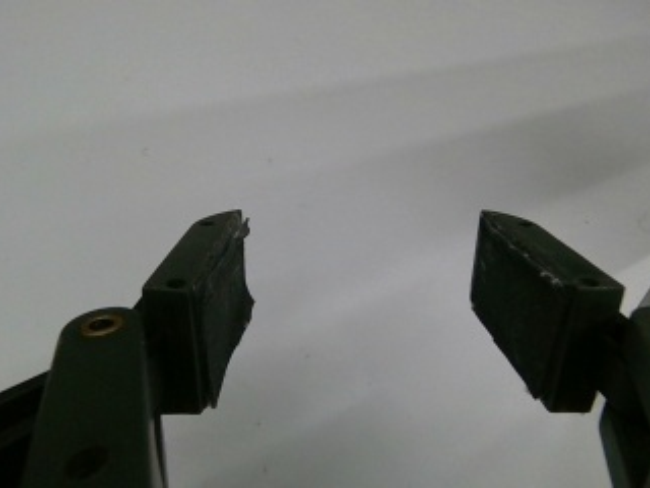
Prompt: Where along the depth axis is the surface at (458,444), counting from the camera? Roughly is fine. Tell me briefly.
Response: Roughly 141 millimeters from the viewpoint.

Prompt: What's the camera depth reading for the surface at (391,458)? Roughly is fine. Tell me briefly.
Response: I'd say 135 millimeters.

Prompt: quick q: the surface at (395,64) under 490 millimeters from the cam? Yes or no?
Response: Yes

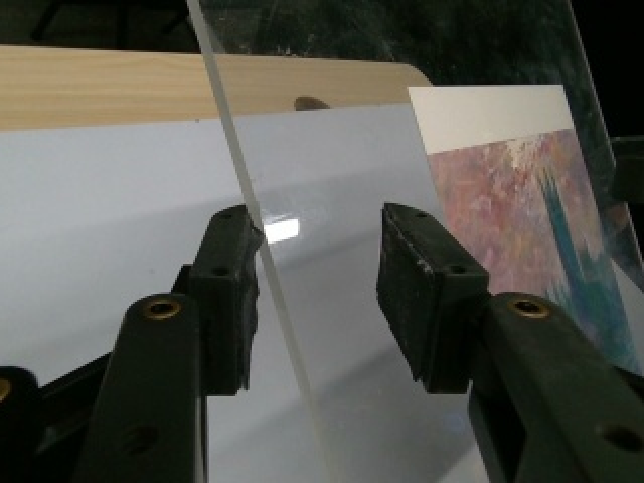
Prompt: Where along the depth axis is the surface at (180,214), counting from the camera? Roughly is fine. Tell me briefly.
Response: Roughly 260 millimeters from the viewpoint.

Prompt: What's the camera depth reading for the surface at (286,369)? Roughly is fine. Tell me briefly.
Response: I'd say 236 millimeters.

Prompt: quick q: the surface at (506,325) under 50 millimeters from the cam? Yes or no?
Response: No

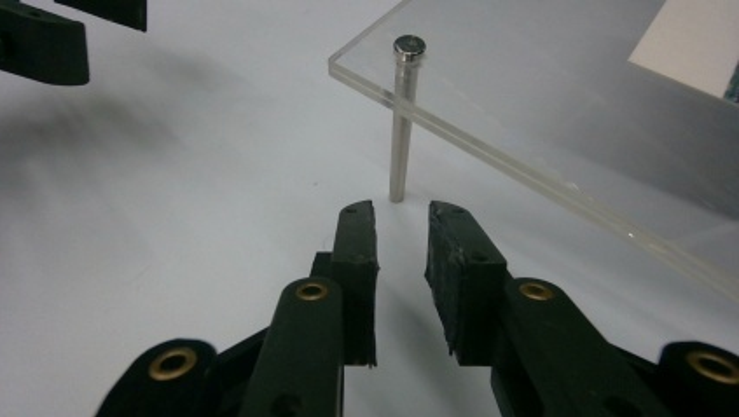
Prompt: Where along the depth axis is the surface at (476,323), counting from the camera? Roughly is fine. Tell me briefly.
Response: Roughly 67 millimeters from the viewpoint.

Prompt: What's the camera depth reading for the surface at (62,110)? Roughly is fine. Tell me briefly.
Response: I'd say 227 millimeters.

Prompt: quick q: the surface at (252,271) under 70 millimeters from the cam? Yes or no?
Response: No

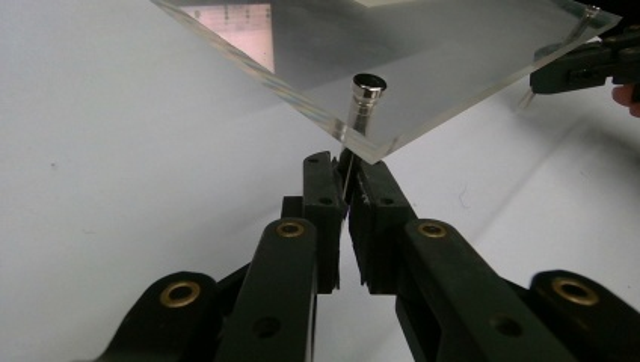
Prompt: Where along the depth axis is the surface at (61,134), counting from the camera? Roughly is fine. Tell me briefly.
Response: Roughly 140 millimeters from the viewpoint.

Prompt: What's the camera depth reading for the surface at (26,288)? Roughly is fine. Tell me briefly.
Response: I'd say 107 millimeters.

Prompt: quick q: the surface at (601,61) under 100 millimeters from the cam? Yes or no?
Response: No

